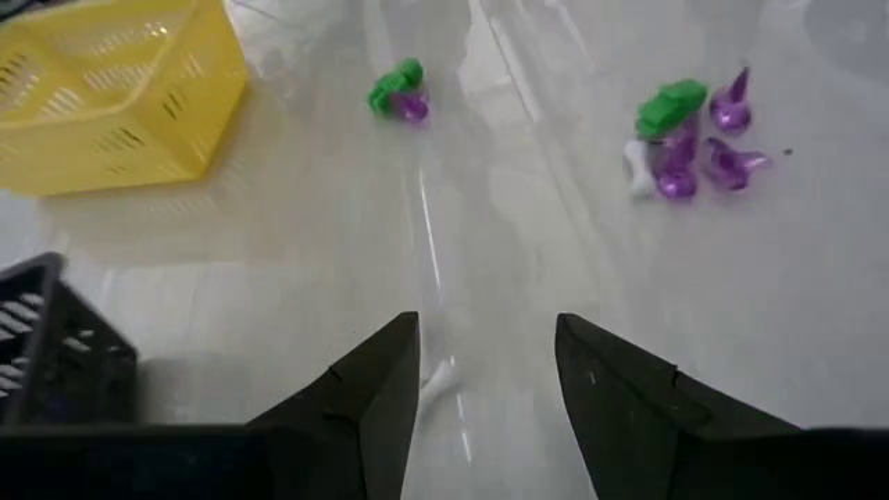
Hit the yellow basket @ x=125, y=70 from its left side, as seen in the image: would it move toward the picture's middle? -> Yes.
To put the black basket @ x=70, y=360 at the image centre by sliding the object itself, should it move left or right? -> Right.
